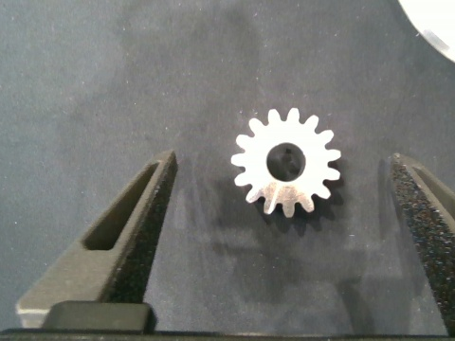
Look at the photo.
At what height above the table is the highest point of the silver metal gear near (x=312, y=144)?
26 millimeters

